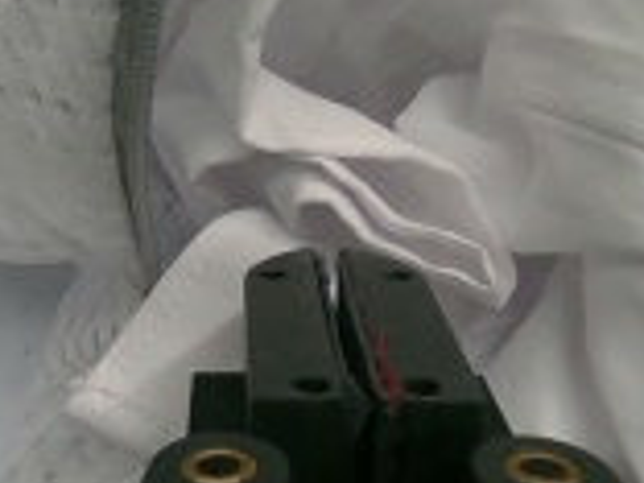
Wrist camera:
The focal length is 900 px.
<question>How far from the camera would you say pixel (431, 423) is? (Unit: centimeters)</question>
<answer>Approx. 7.9 centimeters.</answer>
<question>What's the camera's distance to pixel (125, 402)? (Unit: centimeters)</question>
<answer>Approx. 10.3 centimeters.</answer>
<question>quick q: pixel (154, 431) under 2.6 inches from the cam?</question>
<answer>No.</answer>
